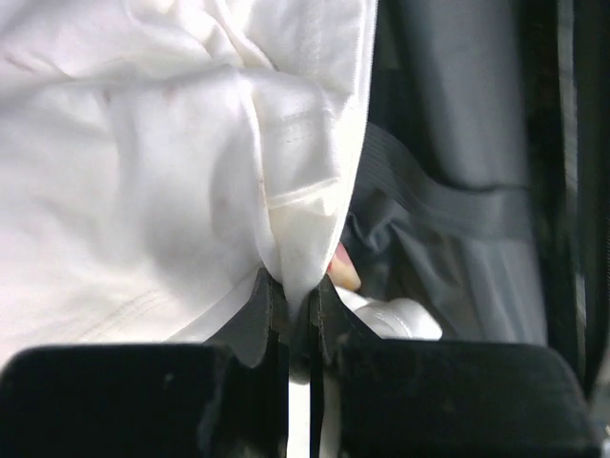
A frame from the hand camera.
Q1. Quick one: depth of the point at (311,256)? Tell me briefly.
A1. 12.7 centimeters.

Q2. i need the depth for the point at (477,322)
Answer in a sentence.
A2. The depth is 17.9 centimeters.

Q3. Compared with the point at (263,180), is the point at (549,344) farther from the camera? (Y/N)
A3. Y

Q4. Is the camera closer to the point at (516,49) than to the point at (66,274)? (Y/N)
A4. Y

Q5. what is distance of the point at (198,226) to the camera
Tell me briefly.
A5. Approximately 13.9 centimeters.

